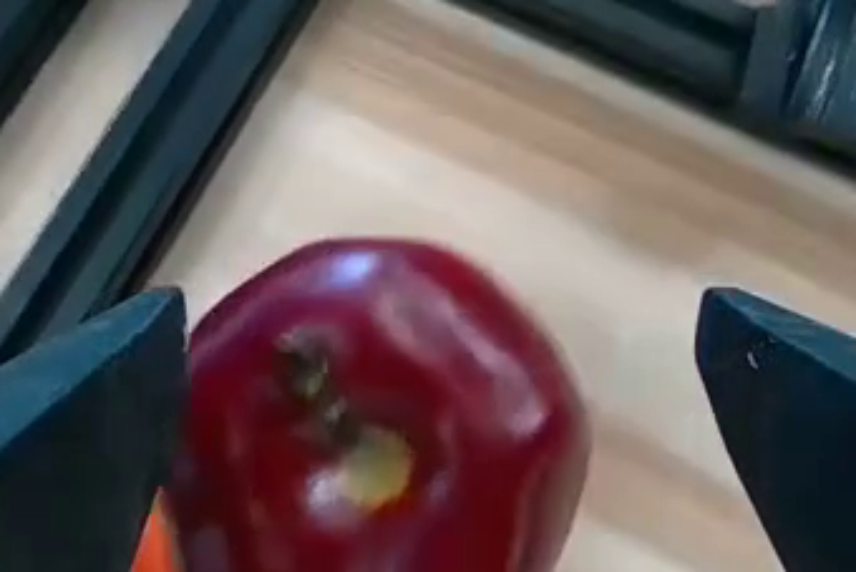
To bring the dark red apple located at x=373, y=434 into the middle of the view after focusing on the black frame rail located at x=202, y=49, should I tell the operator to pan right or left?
Right.
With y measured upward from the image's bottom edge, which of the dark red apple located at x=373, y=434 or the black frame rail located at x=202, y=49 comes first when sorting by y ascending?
The dark red apple.
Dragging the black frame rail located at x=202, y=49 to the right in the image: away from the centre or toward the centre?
Toward the centre.
